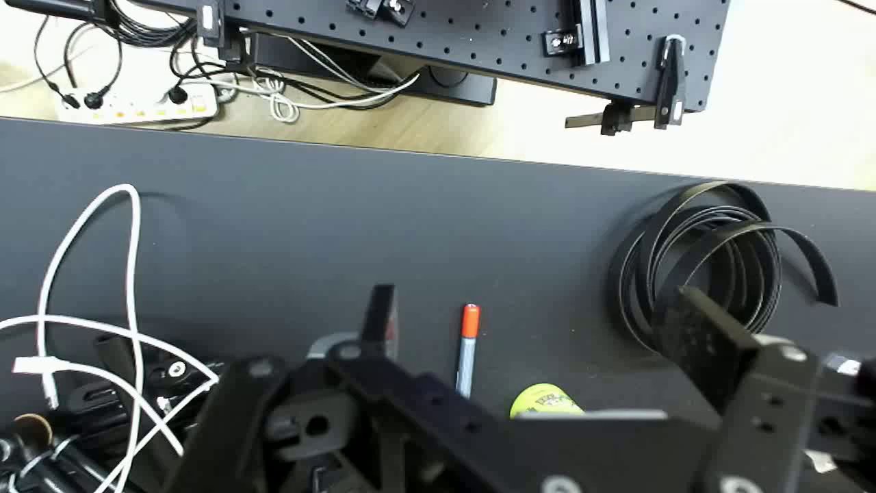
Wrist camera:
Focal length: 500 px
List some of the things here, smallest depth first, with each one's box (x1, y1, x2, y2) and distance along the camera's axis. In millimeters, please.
1. white cable: [12, 356, 183, 456]; 452 mm
2. black metal clamp: [543, 0, 610, 66]; 541 mm
3. black perforated metal board: [226, 0, 729, 110]; 542 mm
4. red and gray marker: [456, 303, 480, 398]; 604 mm
5. coiled black strap: [609, 181, 838, 352]; 622 mm
6. yellow round object: [510, 383, 584, 418]; 627 mm
7. black metal clamp: [565, 34, 686, 136]; 671 mm
8. white power strip: [55, 85, 218, 125]; 1109 mm
9. white cable: [251, 69, 300, 123]; 1243 mm

